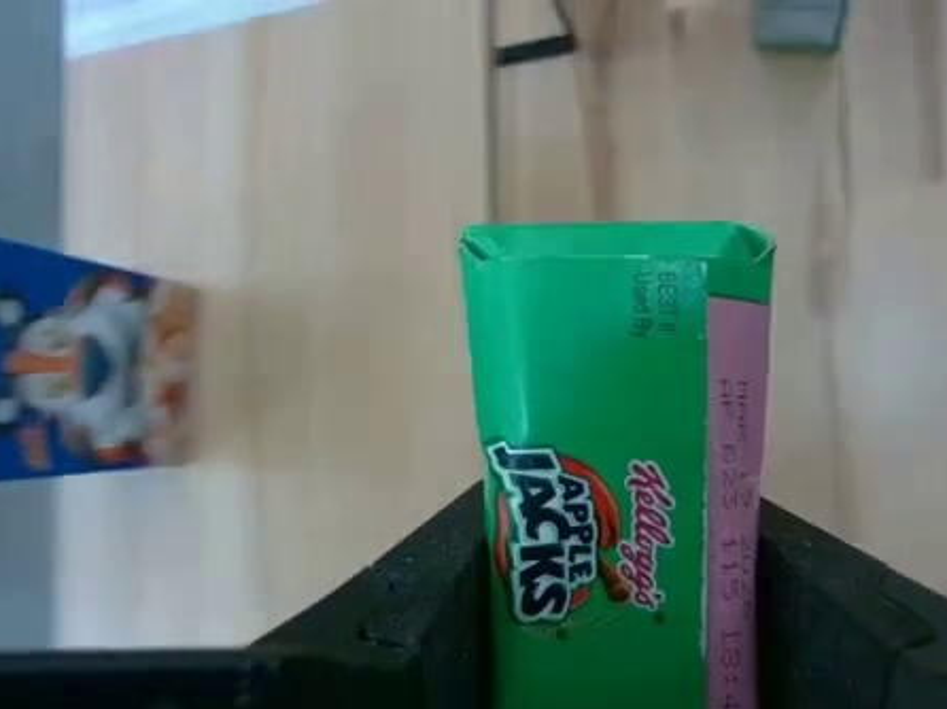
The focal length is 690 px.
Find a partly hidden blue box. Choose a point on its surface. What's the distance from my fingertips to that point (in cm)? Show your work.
Where the fingertips would meet: at (609, 508), depth: about 11.0 cm
Partly hidden blue box: at (26, 342), depth: about 20.6 cm
Forward = object depth - fingertip depth = 20.6 - 11.0 = 9.6 cm
Right of the fingertips: about -16.7 cm
Down from the fingertips: about -3.3 cm
Total distance = sqrt(forward^2 + right^2 + down^2) = sqrt(9.6^2 + (-16.7)^2 + (-3.3)^2) = 19.5 cm
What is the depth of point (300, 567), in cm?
25.3
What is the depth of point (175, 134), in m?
0.277
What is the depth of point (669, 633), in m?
0.075
